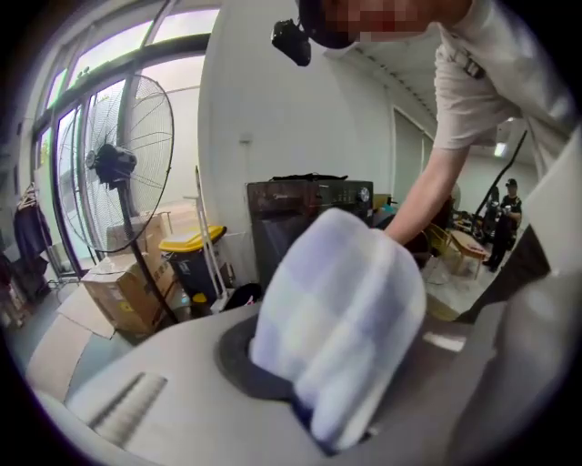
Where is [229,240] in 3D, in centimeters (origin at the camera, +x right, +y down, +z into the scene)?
(-47.6, 6.7, 96.8)

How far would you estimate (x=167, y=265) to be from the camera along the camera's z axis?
0.933m

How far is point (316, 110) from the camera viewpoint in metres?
1.029

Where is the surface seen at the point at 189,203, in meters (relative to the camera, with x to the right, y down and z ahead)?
(-0.980, -0.269, 1.101)

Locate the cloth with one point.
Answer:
(341, 310)

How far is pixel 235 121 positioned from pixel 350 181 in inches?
39.28

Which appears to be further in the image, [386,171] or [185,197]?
[386,171]

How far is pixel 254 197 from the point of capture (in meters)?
0.413

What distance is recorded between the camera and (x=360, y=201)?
57.6 cm

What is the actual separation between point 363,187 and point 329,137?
93.8cm

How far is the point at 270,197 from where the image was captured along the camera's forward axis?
1.409 feet

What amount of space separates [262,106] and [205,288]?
149.9 centimetres

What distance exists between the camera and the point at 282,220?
464 millimetres

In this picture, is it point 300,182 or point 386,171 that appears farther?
point 386,171

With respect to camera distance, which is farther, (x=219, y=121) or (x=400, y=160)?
(x=400, y=160)

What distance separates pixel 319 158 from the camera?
1191 millimetres

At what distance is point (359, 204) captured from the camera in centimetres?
58.0

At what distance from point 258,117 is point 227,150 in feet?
1.213
